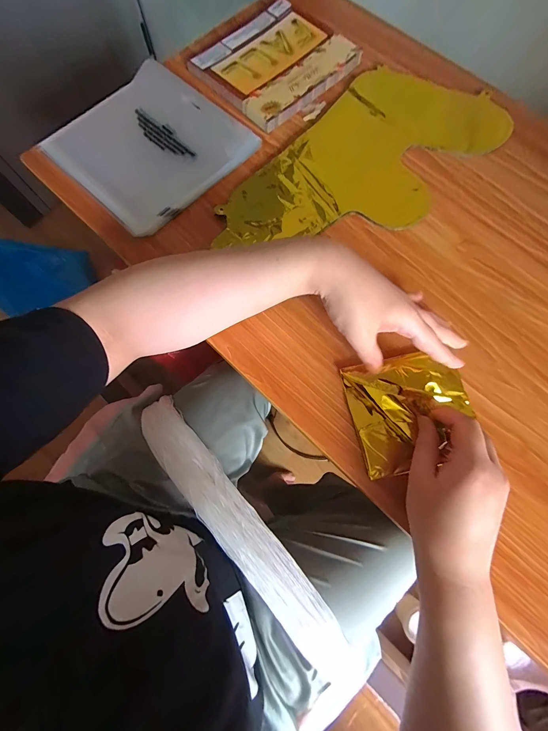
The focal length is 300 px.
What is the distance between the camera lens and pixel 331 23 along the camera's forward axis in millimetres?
492

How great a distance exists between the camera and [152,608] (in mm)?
253

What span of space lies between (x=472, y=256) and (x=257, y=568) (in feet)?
1.613

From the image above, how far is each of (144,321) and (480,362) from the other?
1.149 ft

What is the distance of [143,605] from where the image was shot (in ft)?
0.824

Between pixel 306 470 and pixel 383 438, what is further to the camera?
pixel 306 470

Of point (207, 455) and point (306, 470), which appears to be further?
point (306, 470)

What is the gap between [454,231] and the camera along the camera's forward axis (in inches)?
14.37

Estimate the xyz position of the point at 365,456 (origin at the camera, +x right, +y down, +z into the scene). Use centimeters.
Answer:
(9.1, 9.1, 29.6)

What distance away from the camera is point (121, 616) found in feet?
0.777

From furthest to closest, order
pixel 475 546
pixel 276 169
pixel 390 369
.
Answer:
pixel 276 169 → pixel 390 369 → pixel 475 546

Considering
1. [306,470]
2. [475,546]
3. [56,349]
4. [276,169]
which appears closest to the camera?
[475,546]

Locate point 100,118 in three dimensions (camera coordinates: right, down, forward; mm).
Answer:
(-231, -329, 394)

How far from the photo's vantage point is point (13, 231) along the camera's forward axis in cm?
123.8

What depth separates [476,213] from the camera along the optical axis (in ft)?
1.218

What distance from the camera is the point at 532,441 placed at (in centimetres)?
30.0

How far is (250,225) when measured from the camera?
0.363 meters

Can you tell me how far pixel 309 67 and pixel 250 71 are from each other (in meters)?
0.084

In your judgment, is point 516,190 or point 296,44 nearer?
point 516,190

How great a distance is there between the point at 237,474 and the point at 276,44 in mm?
655

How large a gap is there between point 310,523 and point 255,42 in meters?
0.750

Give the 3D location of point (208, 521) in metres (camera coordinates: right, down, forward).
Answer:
(-0.093, 0.221, 0.418)

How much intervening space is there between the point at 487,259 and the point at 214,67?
451 mm
